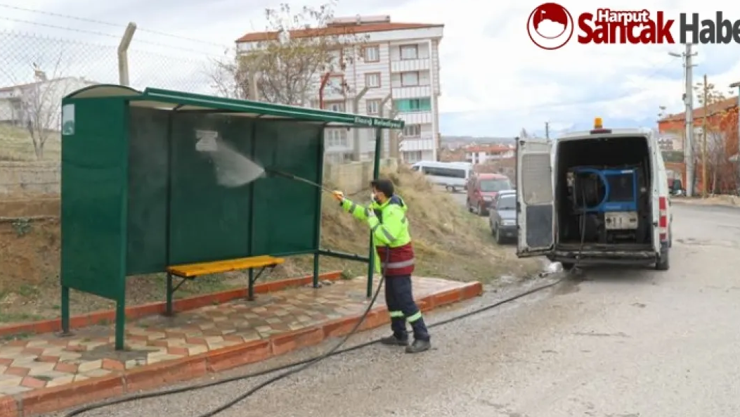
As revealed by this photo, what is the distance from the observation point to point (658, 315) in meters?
7.80

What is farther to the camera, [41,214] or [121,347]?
[41,214]

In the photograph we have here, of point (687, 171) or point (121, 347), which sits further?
point (687, 171)

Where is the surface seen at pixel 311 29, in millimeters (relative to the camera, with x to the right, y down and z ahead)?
(-1449, -4436, 16301)

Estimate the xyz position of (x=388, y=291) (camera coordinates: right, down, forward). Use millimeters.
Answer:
(175, 793, 6273)

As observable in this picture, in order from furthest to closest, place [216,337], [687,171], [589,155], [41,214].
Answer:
1. [687,171]
2. [589,155]
3. [41,214]
4. [216,337]

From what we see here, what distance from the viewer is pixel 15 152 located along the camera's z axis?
7.40 metres

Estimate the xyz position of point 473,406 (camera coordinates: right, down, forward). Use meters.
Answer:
(0.73, 1.40, 4.66)

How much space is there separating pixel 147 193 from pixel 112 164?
4.20 ft

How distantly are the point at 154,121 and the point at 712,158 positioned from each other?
41.1 meters

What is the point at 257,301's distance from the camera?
7781 millimetres

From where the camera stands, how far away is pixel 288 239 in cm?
839

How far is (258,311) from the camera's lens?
7.30m

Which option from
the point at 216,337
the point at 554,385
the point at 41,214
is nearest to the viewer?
the point at 554,385

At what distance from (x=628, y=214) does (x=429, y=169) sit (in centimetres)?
3329

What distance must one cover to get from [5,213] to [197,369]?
3303 millimetres

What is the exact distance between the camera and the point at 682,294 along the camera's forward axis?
9215 mm

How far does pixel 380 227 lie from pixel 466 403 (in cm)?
192

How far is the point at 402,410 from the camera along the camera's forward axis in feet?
15.1

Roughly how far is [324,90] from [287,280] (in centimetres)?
842

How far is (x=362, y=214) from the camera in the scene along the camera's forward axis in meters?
6.20

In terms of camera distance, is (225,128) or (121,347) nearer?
(121,347)

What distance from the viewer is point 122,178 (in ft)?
17.8
